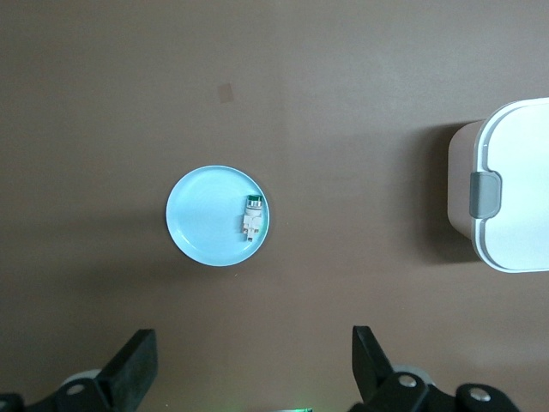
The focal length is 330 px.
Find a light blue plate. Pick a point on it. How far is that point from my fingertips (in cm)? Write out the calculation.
Where the fingertips would meet: at (256, 335), depth ~ 16.4 cm
Light blue plate: at (207, 201), depth ~ 60.3 cm
Forward = object depth - fingertip depth = 60.3 - 16.4 = 43.9 cm
Right of the fingertips ~ -11.6 cm
Down from the fingertips ~ -7.7 cm
Distance = sqrt(forward**2 + right**2 + down**2) = sqrt(43.9**2 + (-11.6)**2 + (-7.7)**2) = 46.1 cm
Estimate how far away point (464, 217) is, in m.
0.503
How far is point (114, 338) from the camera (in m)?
0.662
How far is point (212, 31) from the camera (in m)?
0.549
